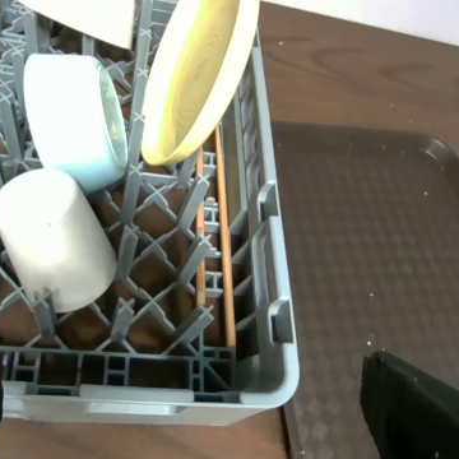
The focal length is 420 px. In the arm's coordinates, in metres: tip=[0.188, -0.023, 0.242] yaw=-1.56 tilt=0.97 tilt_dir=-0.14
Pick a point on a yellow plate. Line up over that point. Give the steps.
Yellow plate: at (203, 55)
Spot straight below the gripper: (100, 429)
Gap right in the image: about 0.052 m
Gap up in the image: about 0.290 m
Image right, in the arm's axes = (cos(yaw), sin(yaw)) = (cos(-1.56), sin(-1.56)) = (0.011, -1.000)
Image up, in the arm's axes = (-sin(yaw), cos(yaw)) = (1.000, 0.011)
Move = gap right * image right + gap up * image up = 0.052 * (0.011, -1.000) + 0.290 * (1.000, 0.011) = (0.291, -0.049) m
Goal = tip + move = (0.188, -0.023) + (0.291, -0.049) = (0.479, -0.072) m
Distance to move = sqrt(0.291^2 + (-0.049)^2) = 0.295 m
Lined up before the move (within 0.02 m)? 0.295 >= 0.02, so no
